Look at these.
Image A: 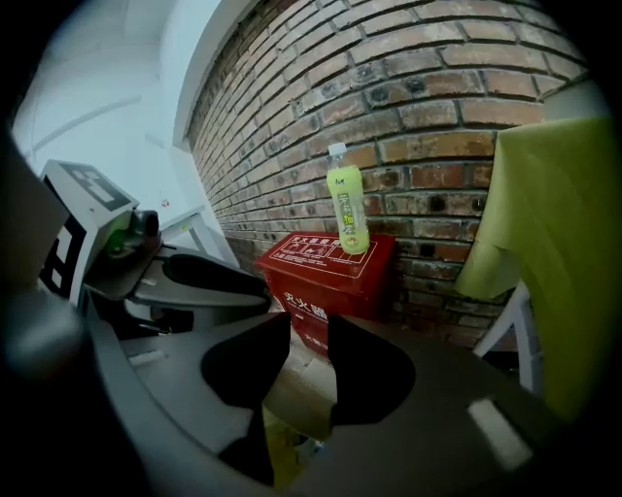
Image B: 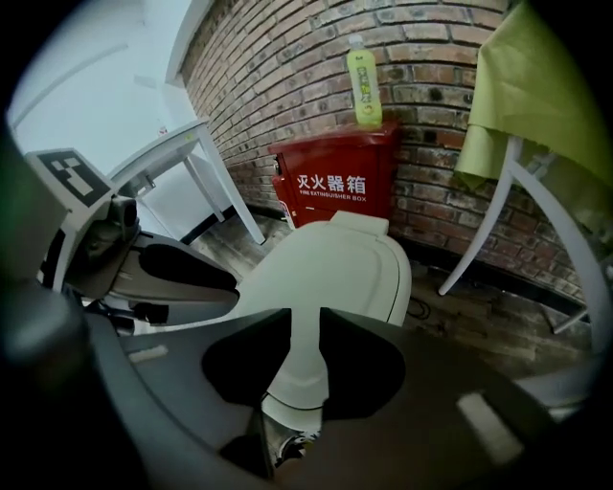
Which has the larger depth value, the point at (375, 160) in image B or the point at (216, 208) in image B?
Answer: point at (216, 208) in image B
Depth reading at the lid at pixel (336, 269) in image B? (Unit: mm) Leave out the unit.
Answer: 188
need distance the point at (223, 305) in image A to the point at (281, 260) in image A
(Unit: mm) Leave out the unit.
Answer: 310
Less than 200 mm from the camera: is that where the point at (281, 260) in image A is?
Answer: no
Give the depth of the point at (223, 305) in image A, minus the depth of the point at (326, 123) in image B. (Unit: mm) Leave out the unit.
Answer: -347
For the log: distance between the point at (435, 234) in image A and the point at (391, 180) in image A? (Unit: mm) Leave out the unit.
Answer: 160
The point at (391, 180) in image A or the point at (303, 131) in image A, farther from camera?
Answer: point at (303, 131) in image A
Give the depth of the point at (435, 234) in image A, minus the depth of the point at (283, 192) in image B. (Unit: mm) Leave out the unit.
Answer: -314
